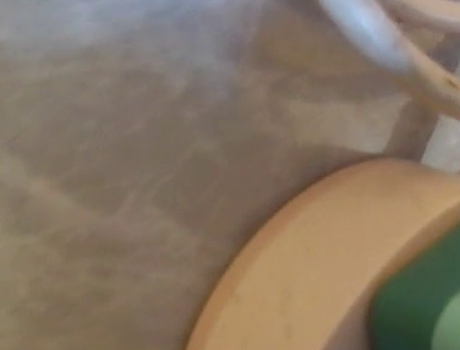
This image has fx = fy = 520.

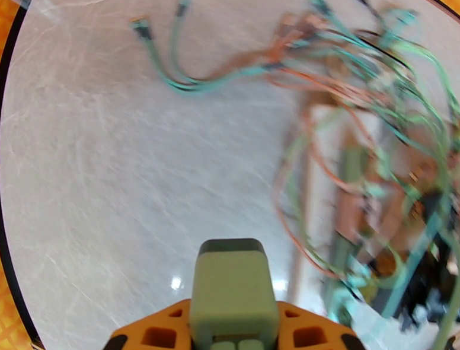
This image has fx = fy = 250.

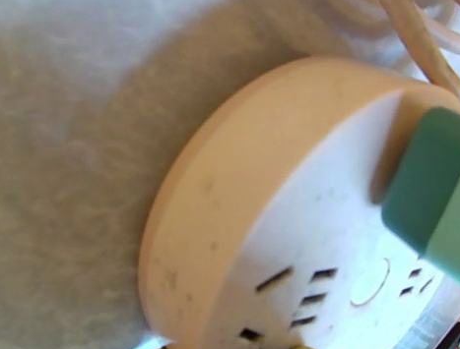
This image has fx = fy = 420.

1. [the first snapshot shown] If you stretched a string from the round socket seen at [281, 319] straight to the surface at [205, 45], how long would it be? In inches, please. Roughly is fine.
Approximately 2 inches.
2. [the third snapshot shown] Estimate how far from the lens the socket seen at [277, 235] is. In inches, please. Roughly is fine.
Roughly 3 inches.
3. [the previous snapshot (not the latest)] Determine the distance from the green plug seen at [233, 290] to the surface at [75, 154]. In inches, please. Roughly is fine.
~11 inches
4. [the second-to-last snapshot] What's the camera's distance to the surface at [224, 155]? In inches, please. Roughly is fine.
It's roughly 10 inches from the lens.
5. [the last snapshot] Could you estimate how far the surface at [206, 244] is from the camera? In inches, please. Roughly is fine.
Roughly 3 inches from the viewpoint.
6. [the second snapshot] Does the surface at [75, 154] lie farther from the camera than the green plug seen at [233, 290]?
Yes
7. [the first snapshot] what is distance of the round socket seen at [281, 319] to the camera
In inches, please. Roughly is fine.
It's 3 inches away.
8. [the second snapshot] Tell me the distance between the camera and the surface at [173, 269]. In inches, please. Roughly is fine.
The surface at [173, 269] sits about 11 inches away.
